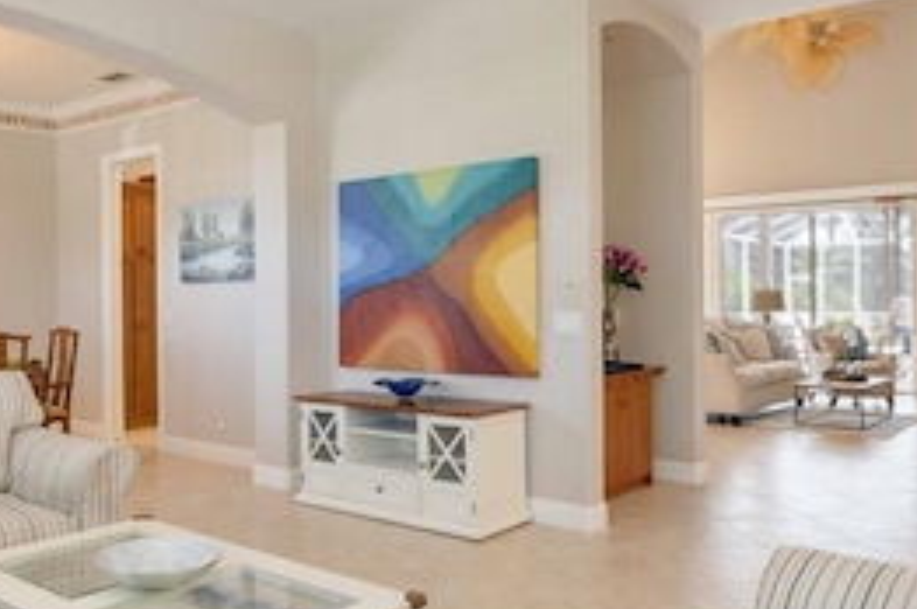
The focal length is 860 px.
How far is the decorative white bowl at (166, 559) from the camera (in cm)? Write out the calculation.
Edges: (96, 562), (218, 562)
Actual size ≈ 31.4 cm
Size in the image = 218 − 96 = 122 px
Depth = focal length × actual size ÷ size in the image = 860 × 31.4 ÷ 122 = 221.3 cm
